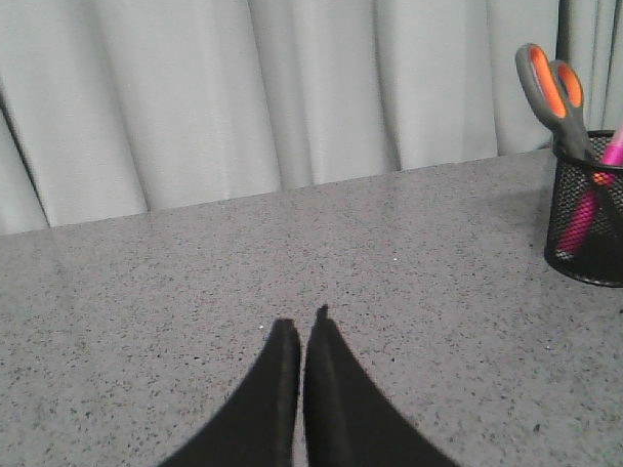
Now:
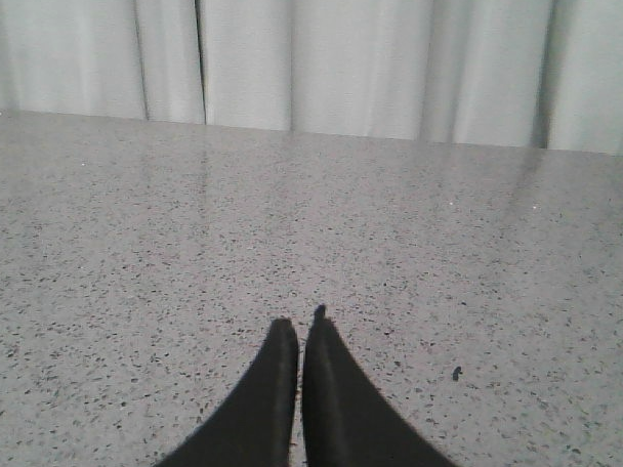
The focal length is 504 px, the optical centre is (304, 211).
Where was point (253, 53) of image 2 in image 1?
[82, 145]
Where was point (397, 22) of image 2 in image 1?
[227, 85]
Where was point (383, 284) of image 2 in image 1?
hidden
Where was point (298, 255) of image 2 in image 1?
[164, 411]
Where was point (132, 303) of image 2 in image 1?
out of view
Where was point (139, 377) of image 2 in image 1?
out of view
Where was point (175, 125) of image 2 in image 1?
[14, 238]
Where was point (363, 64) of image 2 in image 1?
[205, 130]
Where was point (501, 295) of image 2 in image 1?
hidden
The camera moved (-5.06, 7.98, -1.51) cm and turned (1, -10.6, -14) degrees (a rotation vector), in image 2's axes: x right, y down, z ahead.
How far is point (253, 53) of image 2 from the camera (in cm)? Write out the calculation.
Same point in image 1: (82, 145)
Lens distortion: small
With the camera's turn undone = (82, 145) rotated by (-1, 10.6, 14) degrees = (205, 120)
Disparity in y = 120 − 53 = 67 px
Pixels from centre = 120 − 211 = -91 px
Depth = (focal length × move down − pixels from centre × move ahead) / disparity = (504 × 7.98 − (-91) × (-1.51)) / 67 = (4021.92 − 137.41) / 67 = 3884.51 / 67 = 58.0 cm
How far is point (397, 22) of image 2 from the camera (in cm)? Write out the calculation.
Same point in image 1: (227, 85)
Lens distortion: small
With the camera's turn undone = (227, 85) rotated by (-1, 10.6, 14) degrees = (351, 91)
Disparity in y = 91 − 22 = 69 px
Pixels from centre = 91 − 211 = -120 px
Depth = (focal length × move down − pixels from centre × move ahead) / disparity = (504 × 7.98 − (-120) × (-1.51)) / 69 = (4021.92 − 181.2) / 69 = 3840.72 / 69 = 55.7 cm
